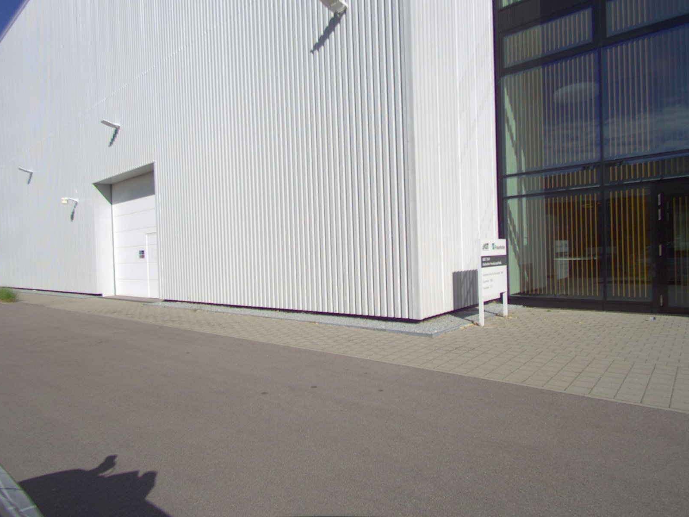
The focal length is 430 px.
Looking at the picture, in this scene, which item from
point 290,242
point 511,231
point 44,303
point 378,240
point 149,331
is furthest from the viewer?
point 44,303

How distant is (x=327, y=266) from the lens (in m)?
8.78

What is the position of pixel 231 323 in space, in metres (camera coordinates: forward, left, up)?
(8.83, 2.32, -1.30)

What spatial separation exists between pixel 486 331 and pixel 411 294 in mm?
1365

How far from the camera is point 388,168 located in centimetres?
779

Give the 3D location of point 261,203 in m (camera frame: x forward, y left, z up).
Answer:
(10.07, 1.97, 1.27)

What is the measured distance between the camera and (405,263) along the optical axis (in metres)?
7.60

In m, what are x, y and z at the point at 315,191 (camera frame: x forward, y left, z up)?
(8.93, 0.60, 1.36)

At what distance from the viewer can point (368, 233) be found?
8.11 meters

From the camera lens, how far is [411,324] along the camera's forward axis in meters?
7.68

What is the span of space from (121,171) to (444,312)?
1240cm

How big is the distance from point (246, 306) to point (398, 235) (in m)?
4.66

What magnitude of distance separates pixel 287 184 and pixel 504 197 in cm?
514

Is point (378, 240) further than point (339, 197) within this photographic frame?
No

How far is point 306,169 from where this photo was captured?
912cm

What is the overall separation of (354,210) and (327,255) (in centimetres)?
111

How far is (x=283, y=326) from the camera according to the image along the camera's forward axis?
8350 millimetres

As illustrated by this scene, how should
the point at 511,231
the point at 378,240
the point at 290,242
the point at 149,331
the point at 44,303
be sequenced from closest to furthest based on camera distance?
the point at 378,240, the point at 149,331, the point at 290,242, the point at 511,231, the point at 44,303

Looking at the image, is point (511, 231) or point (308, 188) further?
point (511, 231)

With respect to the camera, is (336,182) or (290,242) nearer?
(336,182)

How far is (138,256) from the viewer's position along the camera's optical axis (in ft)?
50.4

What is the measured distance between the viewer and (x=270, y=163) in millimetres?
9869

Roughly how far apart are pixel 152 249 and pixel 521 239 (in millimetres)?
11900
